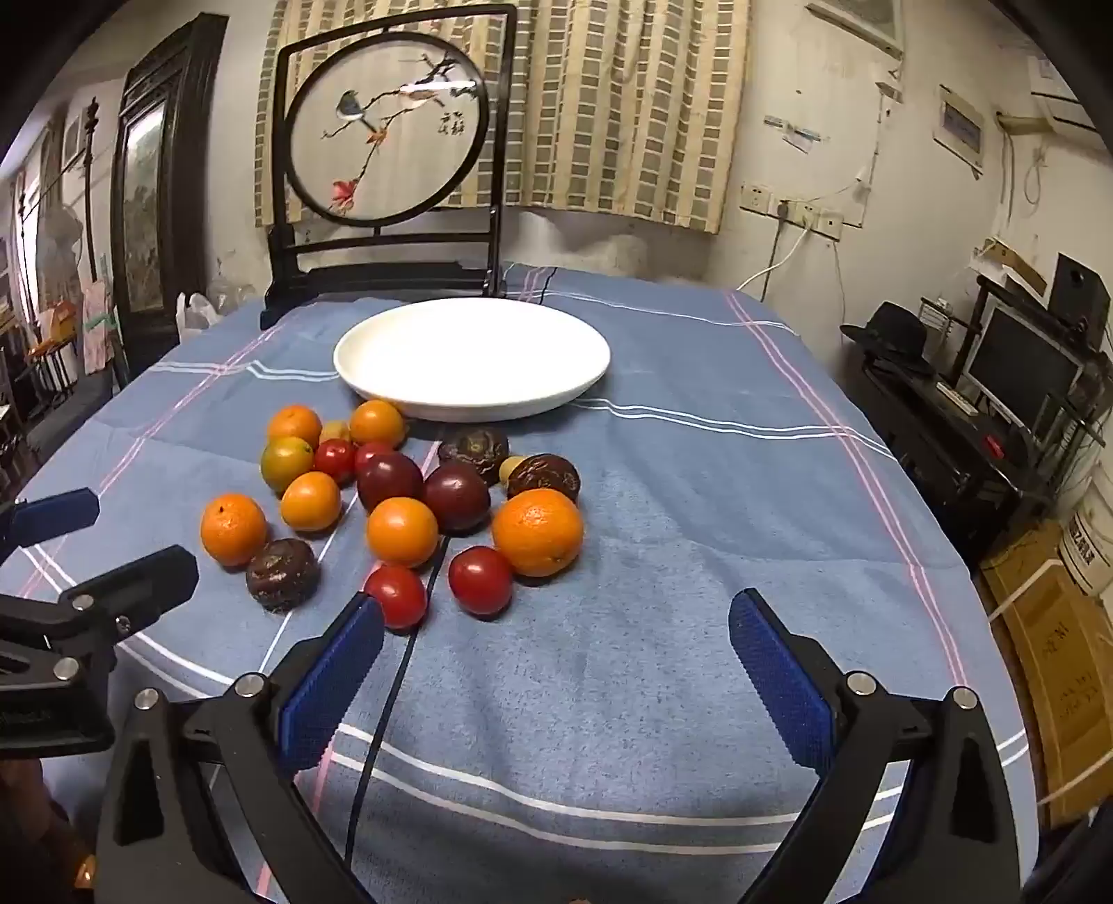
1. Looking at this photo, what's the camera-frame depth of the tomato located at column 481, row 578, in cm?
~18.9cm.
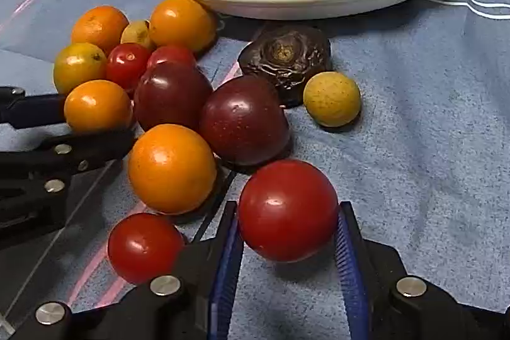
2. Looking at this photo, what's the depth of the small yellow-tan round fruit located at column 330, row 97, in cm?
~16.8cm.
